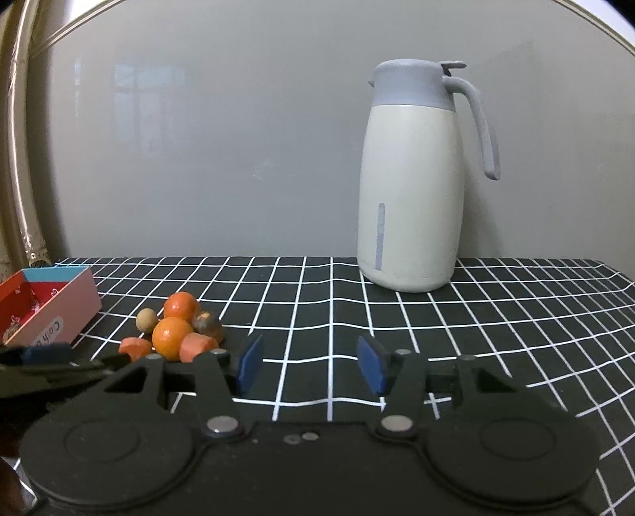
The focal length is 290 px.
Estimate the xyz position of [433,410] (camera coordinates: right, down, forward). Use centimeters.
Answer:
(8.2, 9.3, 16.9)

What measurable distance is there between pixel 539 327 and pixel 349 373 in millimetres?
221

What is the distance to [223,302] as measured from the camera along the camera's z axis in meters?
0.322

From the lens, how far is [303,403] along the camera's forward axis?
194 mm

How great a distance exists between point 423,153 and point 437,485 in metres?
0.290

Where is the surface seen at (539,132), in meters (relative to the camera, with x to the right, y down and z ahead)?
(0.374, -0.224, 0.336)

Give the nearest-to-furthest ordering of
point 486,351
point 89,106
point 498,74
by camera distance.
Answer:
point 486,351 < point 498,74 < point 89,106

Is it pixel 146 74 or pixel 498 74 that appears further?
pixel 146 74

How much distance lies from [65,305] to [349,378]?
0.293 meters

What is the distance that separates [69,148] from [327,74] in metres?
0.531

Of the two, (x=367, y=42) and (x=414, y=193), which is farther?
(x=367, y=42)

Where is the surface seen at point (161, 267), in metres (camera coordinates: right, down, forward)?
(-0.228, -0.004, 0.414)

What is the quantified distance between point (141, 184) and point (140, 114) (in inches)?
4.95

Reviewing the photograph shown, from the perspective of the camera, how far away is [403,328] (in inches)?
10.62

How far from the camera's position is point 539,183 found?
369 mm

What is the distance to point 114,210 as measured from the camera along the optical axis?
1.535 feet

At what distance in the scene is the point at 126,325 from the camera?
0.905 ft

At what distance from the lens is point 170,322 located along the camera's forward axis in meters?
0.227

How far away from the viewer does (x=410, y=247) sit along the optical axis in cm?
30.3

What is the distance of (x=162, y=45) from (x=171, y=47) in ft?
0.072

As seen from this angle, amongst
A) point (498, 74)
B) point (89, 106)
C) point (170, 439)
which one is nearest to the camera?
point (170, 439)

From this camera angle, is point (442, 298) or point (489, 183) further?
point (489, 183)

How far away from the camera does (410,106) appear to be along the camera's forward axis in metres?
0.253
